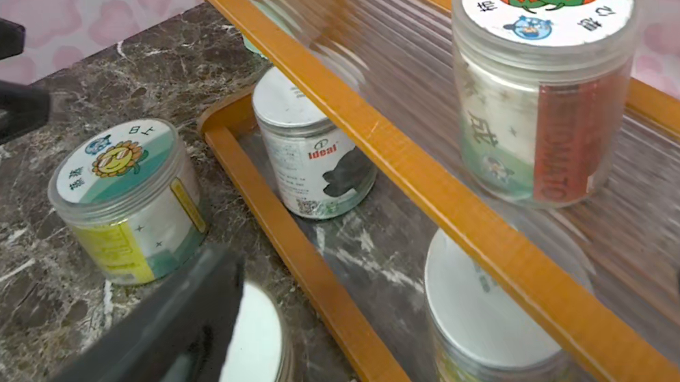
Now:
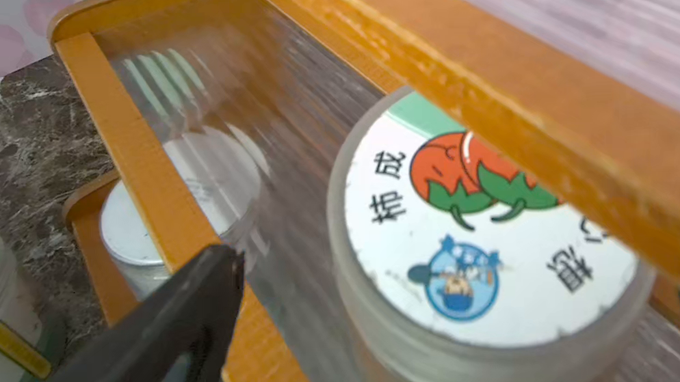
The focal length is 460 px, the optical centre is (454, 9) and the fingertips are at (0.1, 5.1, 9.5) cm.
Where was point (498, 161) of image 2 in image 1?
out of view
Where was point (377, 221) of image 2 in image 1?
[482, 11]
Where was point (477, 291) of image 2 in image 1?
[540, 31]
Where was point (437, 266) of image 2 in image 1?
[518, 24]
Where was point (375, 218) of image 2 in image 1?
[481, 10]
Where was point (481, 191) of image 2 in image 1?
[538, 0]
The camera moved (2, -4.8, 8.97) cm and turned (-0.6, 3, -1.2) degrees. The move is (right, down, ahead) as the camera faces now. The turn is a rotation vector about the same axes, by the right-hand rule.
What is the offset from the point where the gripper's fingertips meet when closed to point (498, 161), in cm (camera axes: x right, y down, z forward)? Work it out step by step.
Same point in image 1: out of view, so can't triangulate
Estimated depth ≈ 12.3 cm
Right of the camera ≈ 1.2 cm
Down from the camera ≈ 3.8 cm
Offset = (right, down, depth) − fingertips = (1.2, 3.8, 12.3) − (0.1, 5.1, 9.5) = (1.1, -1.3, 2.8) cm
Would closing now pinch that exact spot? no
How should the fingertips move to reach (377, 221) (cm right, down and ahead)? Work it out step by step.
Same point in image 1: (482, 11)
Lens distortion: small
Corrected for the turn = (482, 11) rotated by (0.6, -3, 1.2) degrees = (458, 7)
Disparity in y = 7 − 221 = -214 px
Pixels from centre = 7 − 9 = -2 px
Depth = (focal length × move down − pixels from centre × move ahead) ÷ disparity = (460 × (-4.8) − (-2) × 8.97) ÷ (-214) = (-2208 − (-17.94)) ÷ (-214) = -2190.06 ÷ (-214) = 10.2 cm
Right of the camera ≈ -1.7 cm
Down from the camera ≈ 4.4 cm
Offset = (right, down, depth) − fingertips = (-1.7, 4.4, 10.2) − (0.1, 5.1, 9.5) = (-1.8, -0.7, 0.7) cm
Would closing now pinch that exact spot? maybe
